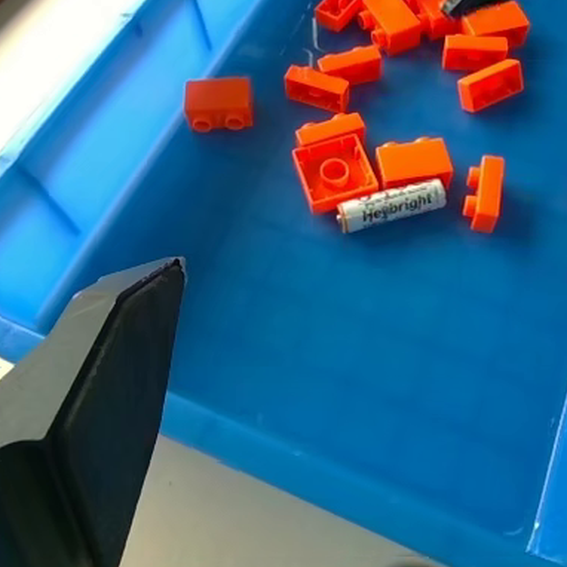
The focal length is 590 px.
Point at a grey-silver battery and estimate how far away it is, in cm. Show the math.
Position in the image: (404, 202)
Opposite edges: (337, 220), (444, 190)
Size in the image = sqrt((444 - 337)^2 + (220 - 190)^2) = 111 px
Actual size: about 4.6 cm
Depth = focal length * actual size / size in the image = 590 * 4.6 / 111 = 24.5 cm
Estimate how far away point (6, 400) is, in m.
0.06
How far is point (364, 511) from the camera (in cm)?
14.5
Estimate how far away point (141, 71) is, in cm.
24.4
